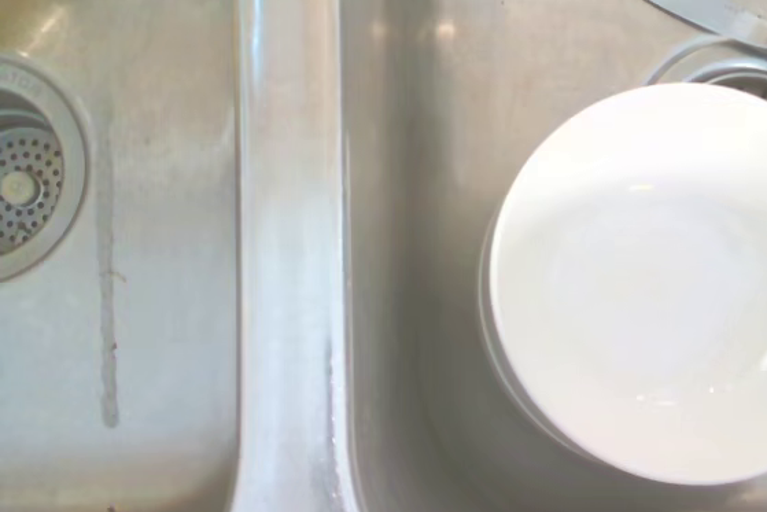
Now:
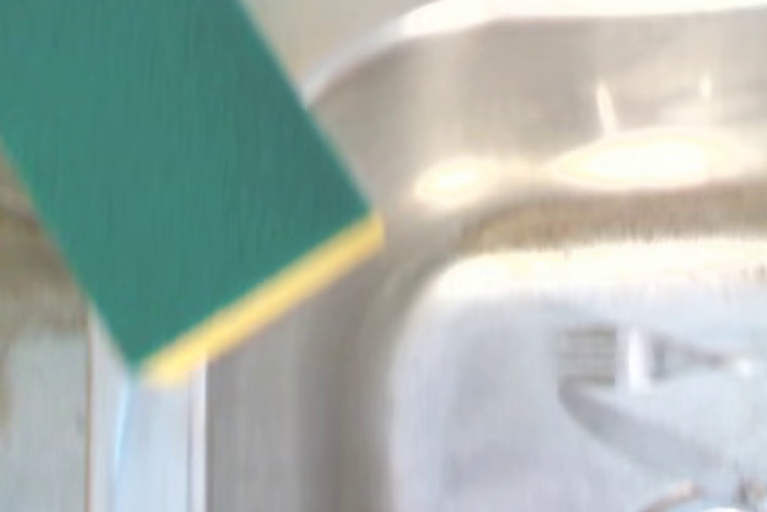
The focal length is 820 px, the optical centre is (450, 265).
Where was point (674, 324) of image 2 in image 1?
out of view
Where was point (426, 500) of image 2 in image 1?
[477, 46]
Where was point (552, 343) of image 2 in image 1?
out of view
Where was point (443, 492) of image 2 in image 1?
[493, 39]
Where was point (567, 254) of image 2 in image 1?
out of view
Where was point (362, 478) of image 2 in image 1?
[421, 26]
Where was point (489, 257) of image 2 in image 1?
out of view
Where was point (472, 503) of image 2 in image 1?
[519, 49]
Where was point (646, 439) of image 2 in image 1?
out of view
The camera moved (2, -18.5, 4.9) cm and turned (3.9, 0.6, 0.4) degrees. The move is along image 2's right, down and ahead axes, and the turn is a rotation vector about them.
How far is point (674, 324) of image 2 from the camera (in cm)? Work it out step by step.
Match in image 1: out of view, so can't triangulate
Depth ≈ 38.1 cm
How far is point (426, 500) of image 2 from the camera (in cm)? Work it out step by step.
Match in image 1: (477, 46)
Lens distortion: small
Without the rotation = (477, 46) rotated by (-3.9, -0.6, -0.4) degrees = (467, 105)
Shift in y = 105 - 500 = -395 px
Pixels from centre = 105 - 265 = -160 px
Depth = (focal length * move down - pixels from centre * move ahead) / shift = (820 * (-18.5) - (-160) * 4.9) / (-395) = (-15170 - (-784)) / (-395) = -14386 / (-395) = 36.4 cm
